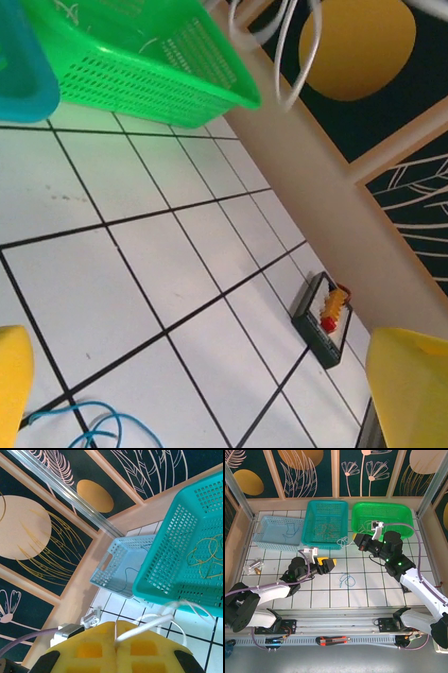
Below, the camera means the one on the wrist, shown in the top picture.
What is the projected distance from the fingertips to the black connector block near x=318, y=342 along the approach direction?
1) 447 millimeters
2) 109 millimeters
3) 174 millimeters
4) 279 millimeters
4)
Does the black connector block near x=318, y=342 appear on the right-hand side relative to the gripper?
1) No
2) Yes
2)
